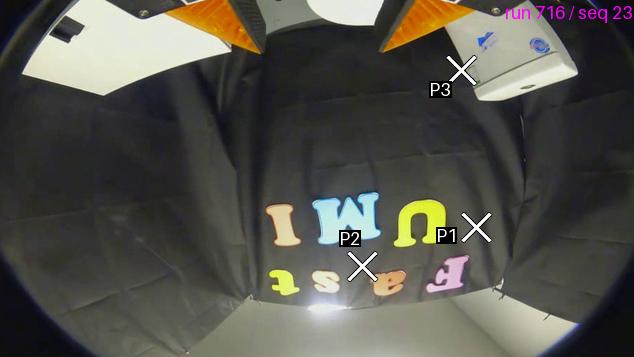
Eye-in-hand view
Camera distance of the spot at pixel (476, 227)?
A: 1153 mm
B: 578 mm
A
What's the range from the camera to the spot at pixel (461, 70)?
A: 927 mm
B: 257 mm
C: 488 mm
A
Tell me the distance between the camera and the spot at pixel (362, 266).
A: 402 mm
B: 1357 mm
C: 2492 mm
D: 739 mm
B
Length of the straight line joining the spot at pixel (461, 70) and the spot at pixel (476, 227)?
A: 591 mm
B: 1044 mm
B
